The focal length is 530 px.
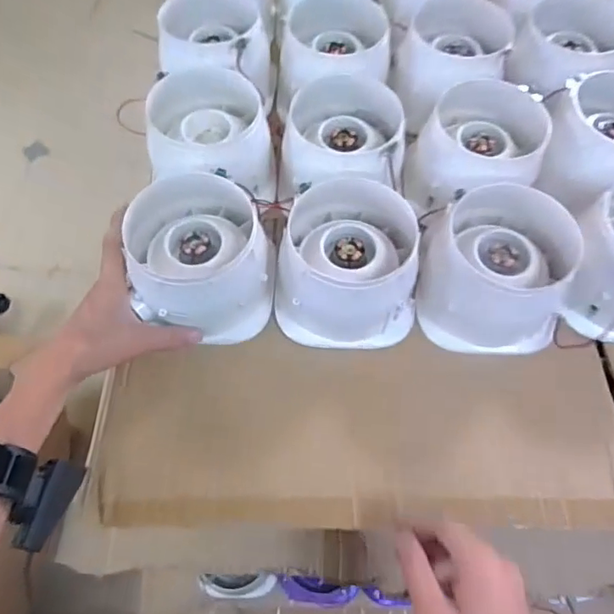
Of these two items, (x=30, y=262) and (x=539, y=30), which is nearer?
(x=539, y=30)

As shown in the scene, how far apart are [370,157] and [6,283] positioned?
162.4 cm

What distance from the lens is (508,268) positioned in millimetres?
479

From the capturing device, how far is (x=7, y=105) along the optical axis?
6.938 ft

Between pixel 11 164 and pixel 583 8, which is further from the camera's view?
pixel 11 164

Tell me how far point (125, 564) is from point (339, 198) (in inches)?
16.29

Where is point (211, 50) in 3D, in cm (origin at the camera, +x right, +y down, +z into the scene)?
(-10.2, -27.4, 56.5)

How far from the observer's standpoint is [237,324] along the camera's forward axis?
0.491 metres

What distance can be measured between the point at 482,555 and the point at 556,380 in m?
0.240

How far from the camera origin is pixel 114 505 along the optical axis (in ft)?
1.442

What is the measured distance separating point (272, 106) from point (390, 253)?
0.276 m

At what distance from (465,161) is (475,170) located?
0.55 inches

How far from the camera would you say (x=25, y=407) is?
1.358ft

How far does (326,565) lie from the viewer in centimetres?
51.6

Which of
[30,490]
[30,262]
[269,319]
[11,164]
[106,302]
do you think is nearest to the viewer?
[30,490]

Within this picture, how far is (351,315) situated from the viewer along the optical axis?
485 millimetres

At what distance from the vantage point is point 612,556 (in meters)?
0.528

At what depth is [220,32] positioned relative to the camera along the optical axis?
61.6cm

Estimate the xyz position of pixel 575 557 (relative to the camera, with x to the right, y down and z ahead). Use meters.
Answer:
(0.272, 0.254, 0.536)

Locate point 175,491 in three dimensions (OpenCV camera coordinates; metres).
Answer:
(-0.112, 0.157, 0.451)

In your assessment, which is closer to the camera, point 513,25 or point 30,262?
point 513,25

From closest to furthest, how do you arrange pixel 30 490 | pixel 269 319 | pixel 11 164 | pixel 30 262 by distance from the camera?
pixel 30 490 < pixel 269 319 < pixel 30 262 < pixel 11 164

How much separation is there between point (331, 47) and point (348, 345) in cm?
35.3
